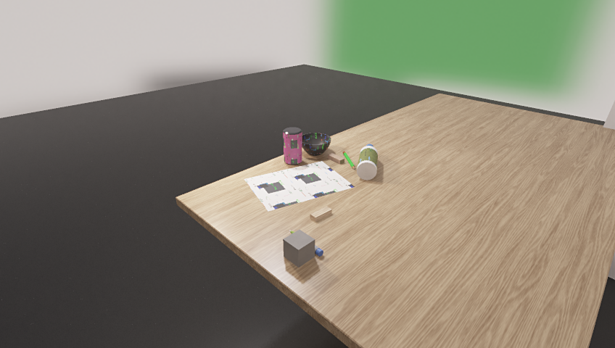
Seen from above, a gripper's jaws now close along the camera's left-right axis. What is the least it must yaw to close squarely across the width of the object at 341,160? 41°
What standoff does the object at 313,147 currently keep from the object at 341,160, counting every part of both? 22 millimeters
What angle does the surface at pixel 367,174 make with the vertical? 0°
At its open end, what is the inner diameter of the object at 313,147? 117 millimeters
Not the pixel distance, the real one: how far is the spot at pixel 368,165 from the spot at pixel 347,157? 161 millimeters
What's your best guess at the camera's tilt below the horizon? 28°
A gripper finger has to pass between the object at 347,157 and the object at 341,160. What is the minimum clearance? 13 millimeters
